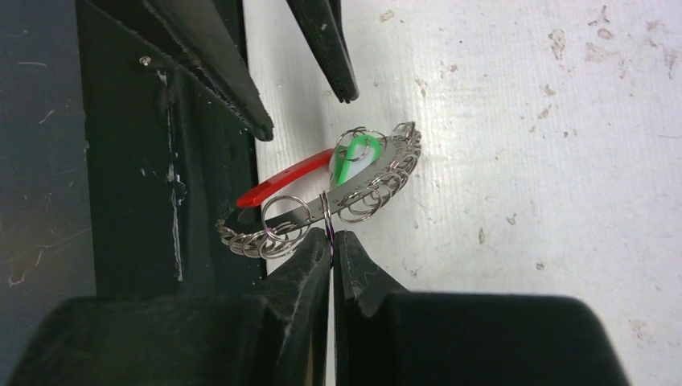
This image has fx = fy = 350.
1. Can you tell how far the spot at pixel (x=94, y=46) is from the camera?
The camera is 27.7 cm from the spot at pixel (x=94, y=46).
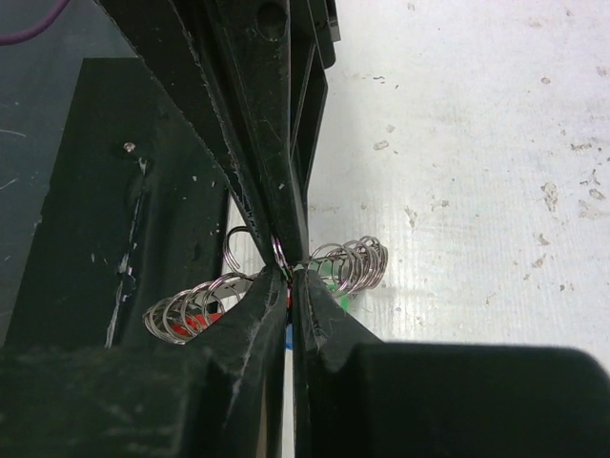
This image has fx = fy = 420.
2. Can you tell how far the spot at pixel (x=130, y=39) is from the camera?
The camera is 10.9 cm from the spot at pixel (x=130, y=39).
